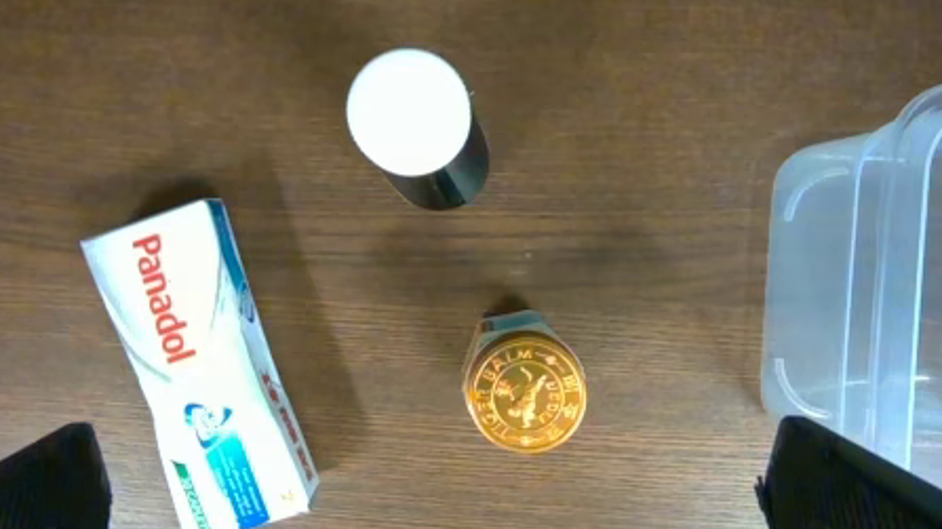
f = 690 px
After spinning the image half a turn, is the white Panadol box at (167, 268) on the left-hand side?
No.

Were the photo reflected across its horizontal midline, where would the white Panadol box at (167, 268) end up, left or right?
Left.

